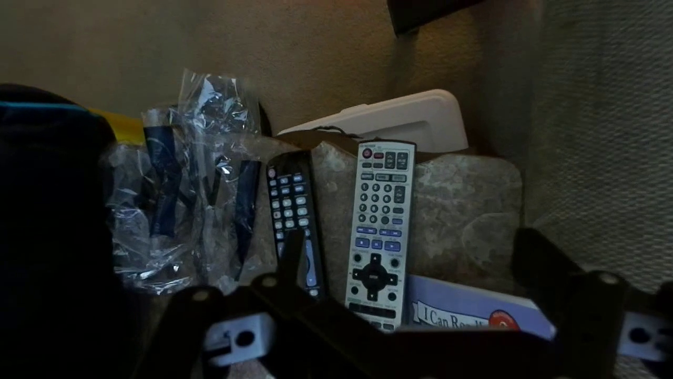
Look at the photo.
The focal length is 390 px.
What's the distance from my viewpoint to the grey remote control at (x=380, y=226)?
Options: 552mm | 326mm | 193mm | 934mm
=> 326mm
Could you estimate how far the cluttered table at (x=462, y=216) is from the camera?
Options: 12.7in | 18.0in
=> 12.7in
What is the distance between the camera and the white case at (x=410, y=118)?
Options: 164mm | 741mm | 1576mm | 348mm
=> 741mm
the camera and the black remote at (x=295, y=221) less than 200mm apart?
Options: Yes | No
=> No
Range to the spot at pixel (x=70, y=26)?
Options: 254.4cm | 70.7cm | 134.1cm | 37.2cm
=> 134.1cm
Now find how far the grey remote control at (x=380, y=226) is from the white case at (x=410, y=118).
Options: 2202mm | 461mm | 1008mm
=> 461mm
